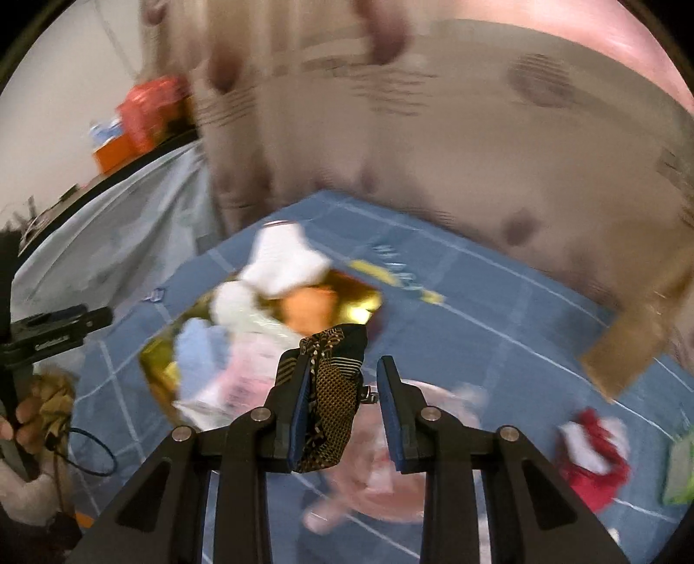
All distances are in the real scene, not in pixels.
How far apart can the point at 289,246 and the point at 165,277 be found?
2.058ft

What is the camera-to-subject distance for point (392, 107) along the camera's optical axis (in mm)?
343

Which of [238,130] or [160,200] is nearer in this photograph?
[238,130]

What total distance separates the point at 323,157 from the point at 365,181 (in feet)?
0.392

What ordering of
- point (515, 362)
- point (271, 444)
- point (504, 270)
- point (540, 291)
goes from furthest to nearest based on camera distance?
point (504, 270), point (540, 291), point (515, 362), point (271, 444)

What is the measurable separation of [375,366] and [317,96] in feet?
1.600

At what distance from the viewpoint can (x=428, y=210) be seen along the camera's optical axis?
0.435m

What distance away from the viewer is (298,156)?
0.536m

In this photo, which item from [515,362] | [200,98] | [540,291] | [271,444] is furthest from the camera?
[200,98]

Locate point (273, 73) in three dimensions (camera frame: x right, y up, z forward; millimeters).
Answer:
(-142, 438, 378)

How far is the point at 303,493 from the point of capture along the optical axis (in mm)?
179

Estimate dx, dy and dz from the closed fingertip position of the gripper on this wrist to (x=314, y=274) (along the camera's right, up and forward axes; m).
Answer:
(-0.036, 0.059, 0.165)

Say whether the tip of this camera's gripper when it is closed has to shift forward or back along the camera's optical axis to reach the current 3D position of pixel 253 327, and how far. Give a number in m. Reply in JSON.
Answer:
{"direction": "forward", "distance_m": 0.099}

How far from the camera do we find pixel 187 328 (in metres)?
0.263

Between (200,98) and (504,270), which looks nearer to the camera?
(504,270)

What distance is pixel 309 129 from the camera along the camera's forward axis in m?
0.478

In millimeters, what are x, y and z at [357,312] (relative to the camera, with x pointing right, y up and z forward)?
(12, -18, 280)

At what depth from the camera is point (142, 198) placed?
1.835 ft

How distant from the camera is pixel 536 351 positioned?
25.5 centimetres

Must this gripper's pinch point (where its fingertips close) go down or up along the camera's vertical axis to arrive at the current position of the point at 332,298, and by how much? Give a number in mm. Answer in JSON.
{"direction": "up", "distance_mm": 33}

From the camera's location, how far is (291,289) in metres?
0.292

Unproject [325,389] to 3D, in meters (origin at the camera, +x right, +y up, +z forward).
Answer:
(-0.008, -0.037, 0.098)

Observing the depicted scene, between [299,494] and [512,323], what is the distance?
304mm

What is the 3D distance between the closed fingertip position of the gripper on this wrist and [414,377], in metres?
0.152

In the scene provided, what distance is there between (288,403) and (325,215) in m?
0.448

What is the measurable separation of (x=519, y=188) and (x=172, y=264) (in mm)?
865
